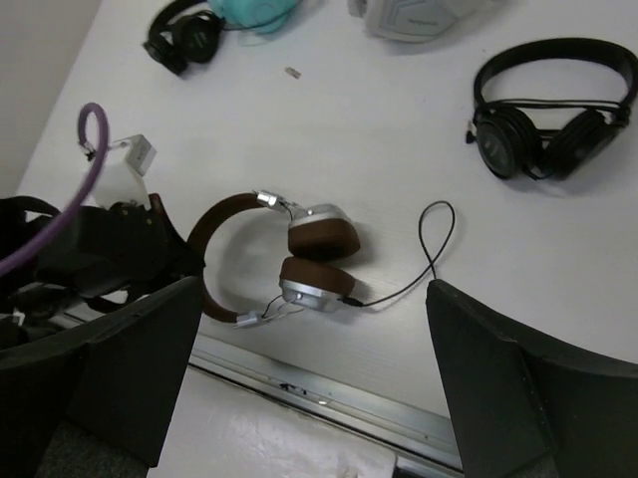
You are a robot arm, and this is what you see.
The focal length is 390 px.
Operator: If the headphones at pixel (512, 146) were moved across to the opposite side of the gripper, which way would it go in the image, left or right?
Robot: left
Operator: If the brown headband were nudged slightly to the right in the image, would the gap between it and the headphones in the photo shrink?
Robot: yes
Operator: Suppose the brown headband stays put and the gripper edges left from the camera's view. Does the gap between them shrink?
Robot: yes
